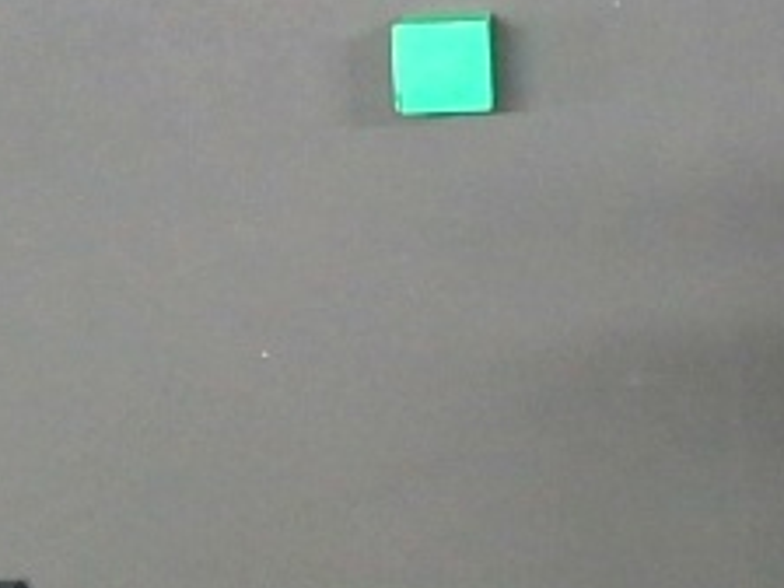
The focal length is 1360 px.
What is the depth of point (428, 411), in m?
0.589
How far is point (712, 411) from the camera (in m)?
0.586
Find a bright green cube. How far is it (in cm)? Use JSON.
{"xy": [439, 54], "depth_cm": 54.2}
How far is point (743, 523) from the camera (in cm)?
59.6
